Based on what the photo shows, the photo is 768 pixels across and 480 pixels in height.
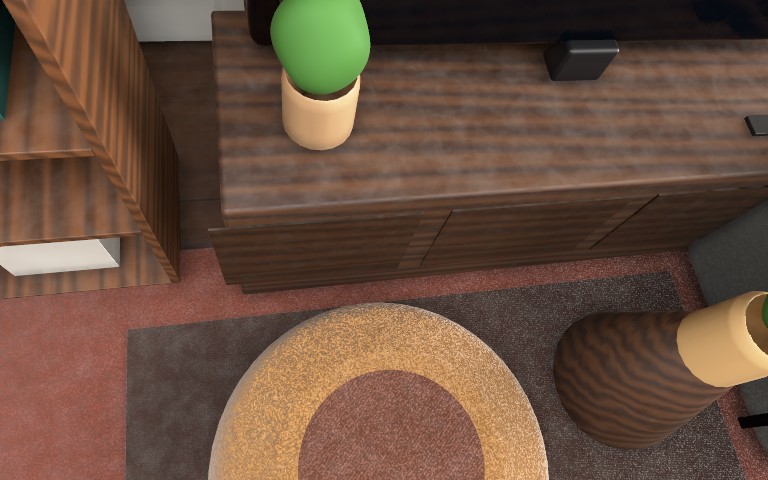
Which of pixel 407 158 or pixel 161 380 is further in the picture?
pixel 161 380

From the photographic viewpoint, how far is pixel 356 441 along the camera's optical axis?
1.079 metres

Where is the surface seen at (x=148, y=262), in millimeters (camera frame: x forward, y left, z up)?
(1438, 601, -57)

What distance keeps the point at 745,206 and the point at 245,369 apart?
1.299 m

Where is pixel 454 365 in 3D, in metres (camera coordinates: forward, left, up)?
(1.173, -0.147, -0.261)

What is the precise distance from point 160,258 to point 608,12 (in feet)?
3.540

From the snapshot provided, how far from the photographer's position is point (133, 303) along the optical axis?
4.579 ft

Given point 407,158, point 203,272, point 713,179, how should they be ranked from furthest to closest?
1. point 203,272
2. point 713,179
3. point 407,158

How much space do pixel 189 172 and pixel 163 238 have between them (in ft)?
1.233

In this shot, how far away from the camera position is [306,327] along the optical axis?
119.7 cm

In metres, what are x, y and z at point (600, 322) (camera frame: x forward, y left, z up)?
(1.425, -0.548, -0.209)

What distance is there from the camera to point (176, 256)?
1.406m

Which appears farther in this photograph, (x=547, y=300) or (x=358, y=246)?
(x=547, y=300)

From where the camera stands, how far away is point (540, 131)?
1.188 metres

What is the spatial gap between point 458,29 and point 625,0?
325 millimetres

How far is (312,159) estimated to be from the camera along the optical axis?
107.9 cm

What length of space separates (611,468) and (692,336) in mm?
483

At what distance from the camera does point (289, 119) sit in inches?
40.91

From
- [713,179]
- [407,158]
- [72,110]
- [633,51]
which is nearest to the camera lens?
[72,110]

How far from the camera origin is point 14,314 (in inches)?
52.91

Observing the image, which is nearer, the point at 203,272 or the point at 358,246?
the point at 358,246

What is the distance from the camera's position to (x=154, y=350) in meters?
1.353

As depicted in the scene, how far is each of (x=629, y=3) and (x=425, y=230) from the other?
600 mm
